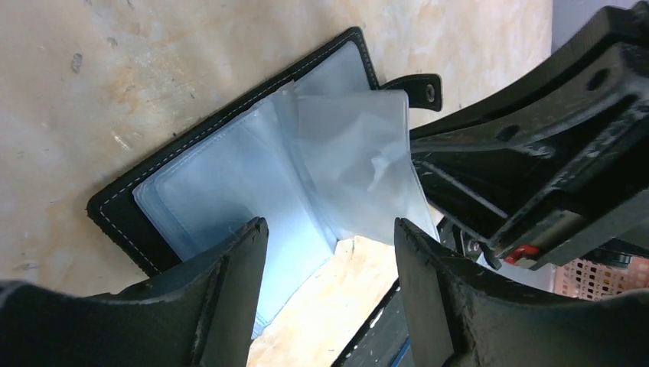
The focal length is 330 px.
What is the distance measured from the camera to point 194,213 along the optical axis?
131 millimetres

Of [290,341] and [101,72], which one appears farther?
[290,341]

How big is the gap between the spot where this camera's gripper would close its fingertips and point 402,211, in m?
0.036

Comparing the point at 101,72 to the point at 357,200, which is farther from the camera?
the point at 357,200

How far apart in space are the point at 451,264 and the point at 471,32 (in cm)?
26.5

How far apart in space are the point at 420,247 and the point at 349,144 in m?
0.064

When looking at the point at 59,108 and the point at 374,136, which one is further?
the point at 374,136

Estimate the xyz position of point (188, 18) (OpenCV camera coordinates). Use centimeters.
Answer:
(-5.4, -6.2, 12.4)

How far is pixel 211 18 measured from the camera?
13.0cm

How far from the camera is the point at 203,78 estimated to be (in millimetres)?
132

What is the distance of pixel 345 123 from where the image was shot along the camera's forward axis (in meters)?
0.152

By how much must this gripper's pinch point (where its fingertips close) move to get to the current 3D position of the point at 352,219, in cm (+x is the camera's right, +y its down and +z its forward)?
(1.2, 0.0, 2.7)

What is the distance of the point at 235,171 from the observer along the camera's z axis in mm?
142

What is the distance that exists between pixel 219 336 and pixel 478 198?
0.422 ft

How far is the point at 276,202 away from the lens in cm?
16.0

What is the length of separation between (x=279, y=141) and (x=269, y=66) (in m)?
0.035

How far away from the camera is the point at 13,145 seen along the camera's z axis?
0.316 feet

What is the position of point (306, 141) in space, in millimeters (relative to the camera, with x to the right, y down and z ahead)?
(-11, -20, 161)

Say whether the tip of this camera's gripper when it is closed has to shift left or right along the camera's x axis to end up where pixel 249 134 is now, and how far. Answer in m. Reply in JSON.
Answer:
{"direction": "left", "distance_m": 0.035}

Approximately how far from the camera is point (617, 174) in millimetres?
116

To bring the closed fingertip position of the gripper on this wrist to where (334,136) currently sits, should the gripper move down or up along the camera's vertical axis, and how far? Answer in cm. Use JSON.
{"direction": "up", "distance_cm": 4.1}

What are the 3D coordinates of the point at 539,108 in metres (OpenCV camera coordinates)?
(0.079, -0.028, 0.123)

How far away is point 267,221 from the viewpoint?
15.7 cm

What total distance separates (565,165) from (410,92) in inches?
3.69

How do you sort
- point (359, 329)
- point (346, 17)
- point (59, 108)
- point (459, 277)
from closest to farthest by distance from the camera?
point (459, 277) → point (59, 108) → point (346, 17) → point (359, 329)

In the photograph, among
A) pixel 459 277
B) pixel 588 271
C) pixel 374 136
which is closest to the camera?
pixel 459 277

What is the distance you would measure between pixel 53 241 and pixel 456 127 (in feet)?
0.538
